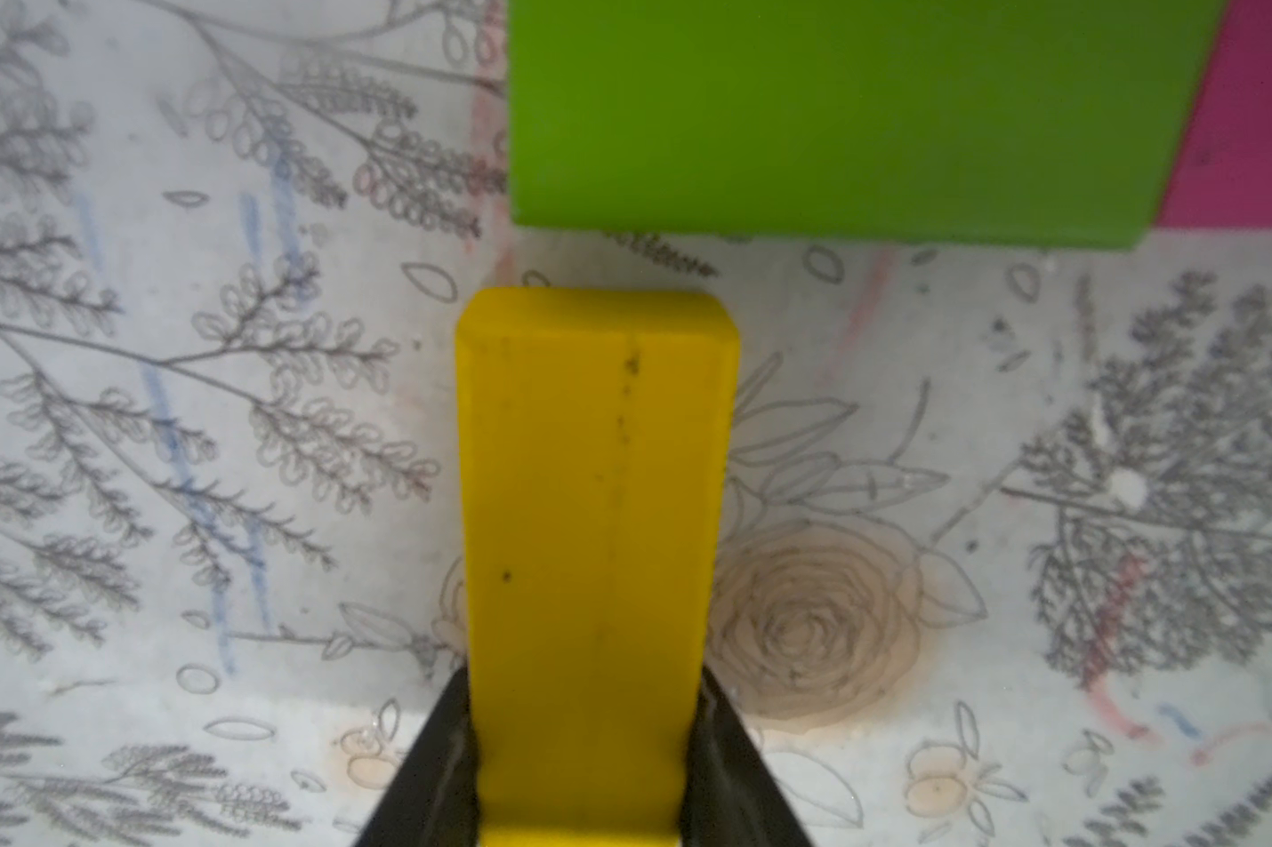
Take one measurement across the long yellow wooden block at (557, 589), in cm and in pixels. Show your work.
Real size ≈ 2.9 cm
Edges: (467, 589), (710, 589)
Size in pixels = 710 - 467 = 243 px
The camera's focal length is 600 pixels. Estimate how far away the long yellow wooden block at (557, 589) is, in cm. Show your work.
Distance from the camera = focal length · real size / size in pixels = 600 · 2.9 / 243 = 7.2 cm
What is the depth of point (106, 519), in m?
0.09
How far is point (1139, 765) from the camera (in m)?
0.10
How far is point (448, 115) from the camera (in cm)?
6.7
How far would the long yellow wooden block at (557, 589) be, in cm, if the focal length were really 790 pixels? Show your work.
Distance from the camera = focal length · real size / size in pixels = 790 · 2.9 / 243 = 9.4 cm
